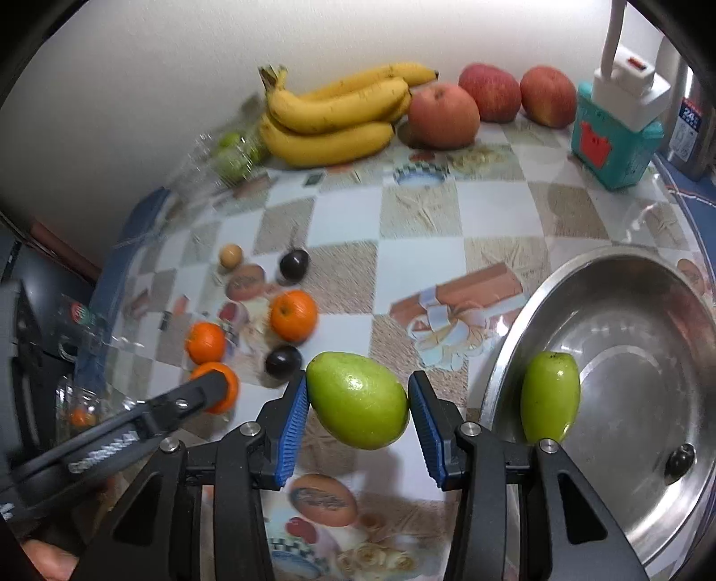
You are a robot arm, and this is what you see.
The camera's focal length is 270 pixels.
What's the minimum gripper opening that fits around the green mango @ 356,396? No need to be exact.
4 cm
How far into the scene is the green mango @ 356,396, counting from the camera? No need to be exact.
10 cm
